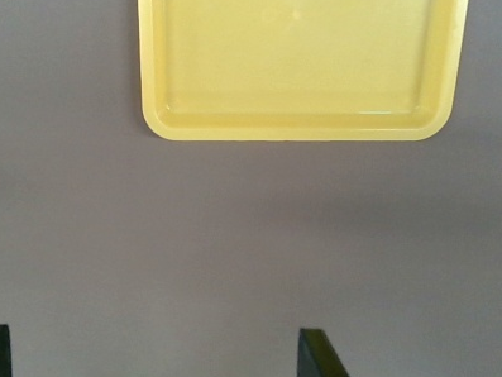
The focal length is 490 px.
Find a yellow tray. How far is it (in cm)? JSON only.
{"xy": [309, 6], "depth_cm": 52.0}
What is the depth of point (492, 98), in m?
0.54
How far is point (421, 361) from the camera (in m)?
0.65
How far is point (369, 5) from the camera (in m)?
0.52
